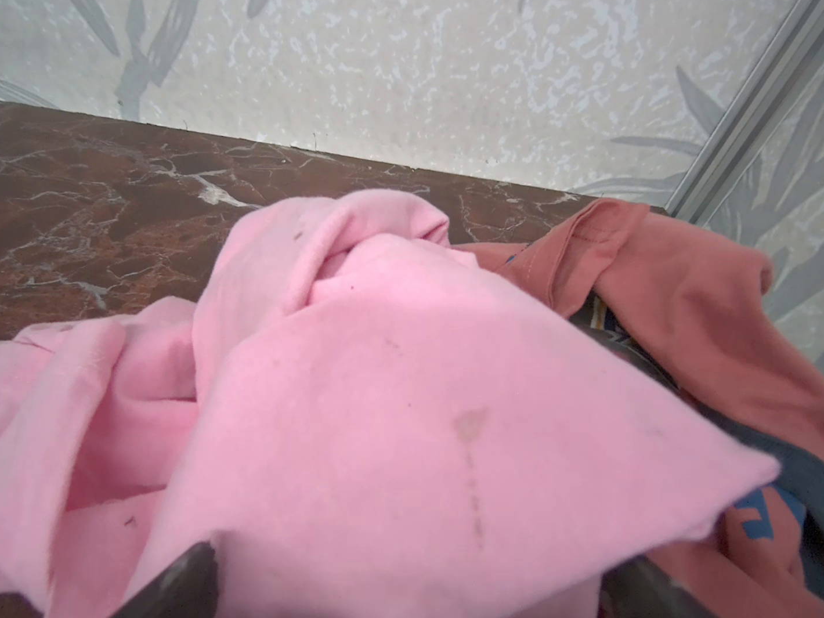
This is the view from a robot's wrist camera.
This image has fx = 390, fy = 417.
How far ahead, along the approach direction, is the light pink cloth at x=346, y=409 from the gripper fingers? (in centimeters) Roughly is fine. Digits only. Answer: 2
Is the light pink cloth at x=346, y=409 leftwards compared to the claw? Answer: Yes
